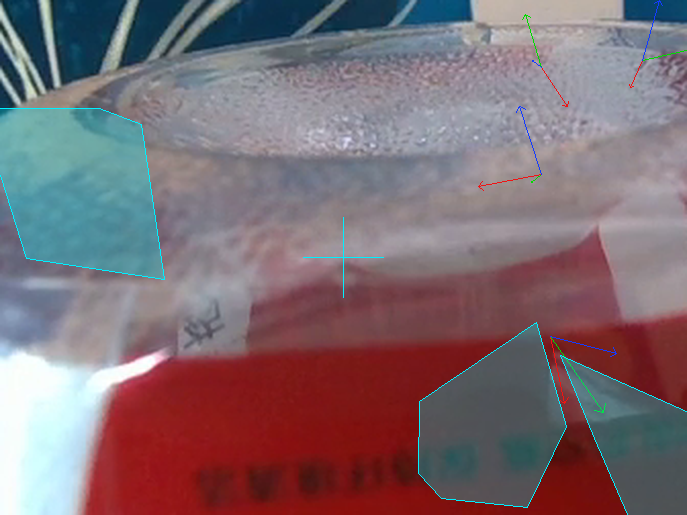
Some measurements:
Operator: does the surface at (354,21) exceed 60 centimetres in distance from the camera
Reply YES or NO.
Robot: NO.
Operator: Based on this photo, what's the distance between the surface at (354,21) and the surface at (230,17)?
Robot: 5.1 centimetres
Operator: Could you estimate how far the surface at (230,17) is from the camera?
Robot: It's 25.6 centimetres away.
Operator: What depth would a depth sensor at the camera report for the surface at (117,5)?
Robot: The camera is 23.3 centimetres from the surface at (117,5).
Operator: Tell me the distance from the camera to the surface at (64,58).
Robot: It's 23.1 centimetres away.
